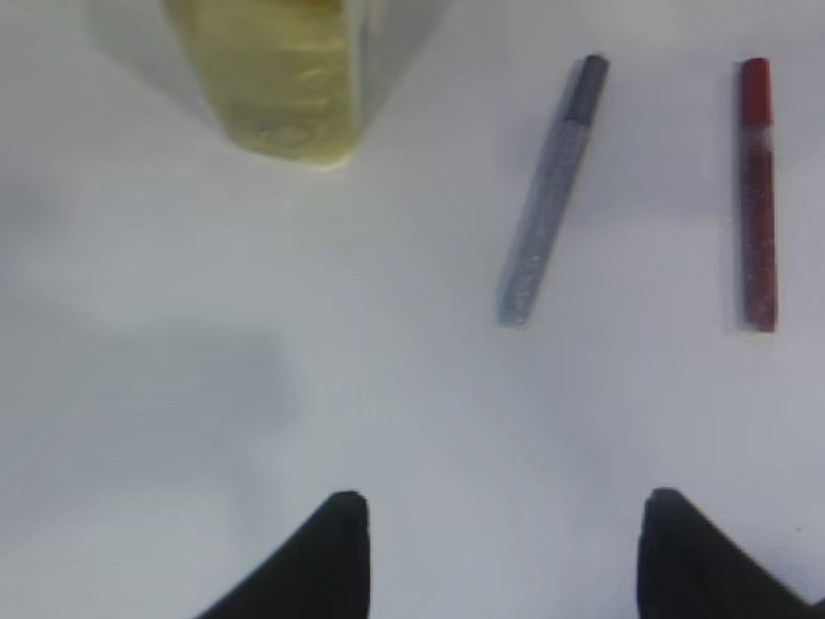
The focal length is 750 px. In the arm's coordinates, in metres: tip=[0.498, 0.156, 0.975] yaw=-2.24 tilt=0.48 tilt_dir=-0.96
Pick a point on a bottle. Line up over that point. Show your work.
Bottle: pixel (271, 60)
Going straight down, the gripper lands at: (425, 460)
Offset right in the picture ≈ -0.058 m
Offset up in the picture ≈ 0.135 m
Picture right, in the arm's axes = (cos(yaw), sin(yaw)) = (cos(-2.24), sin(-2.24)) = (-0.620, -0.784)
Picture up, in the arm's axes = (-sin(yaw), cos(yaw)) = (0.784, -0.620)
Move = offset right · picture right + offset up · picture up = -0.058 · (-0.620, -0.784) + 0.135 · (0.784, -0.620) = (0.142, -0.038) m
Target = tip + move = (0.498, 0.156) + (0.142, -0.038) = (0.640, 0.118) m
Distance to move = √(0.142² + (-0.038)²) = 0.147 m
Lined up before the move (within 0.02 m)? 0.147 ≥ 0.02, so no
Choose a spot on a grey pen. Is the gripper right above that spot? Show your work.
Grey pen: pixel (564, 149)
Going straight down, the gripper lands at: (425, 460)
Offset right in the picture ≈ 0.061 m
Offset up in the picture ≈ 0.142 m
Picture right, in the arm's axes = (cos(yaw), sin(yaw)) = (cos(-2.24), sin(-2.24)) = (-0.620, -0.784)
Picture up, in the arm's axes = (-sin(yaw), cos(yaw)) = (0.784, -0.620)
Move = offset right · picture right + offset up · picture up = 0.061 · (-0.620, -0.784) + 0.142 · (0.784, -0.620) = (0.074, -0.136) m
Target = tip + move = (0.498, 0.156) + (0.074, -0.136) = (0.572, 0.020) m
Distance to move = √(0.074² + (-0.136)²) = 0.155 m
Lined up (within 0.02 m)? 0.155 ≥ 0.02, so no
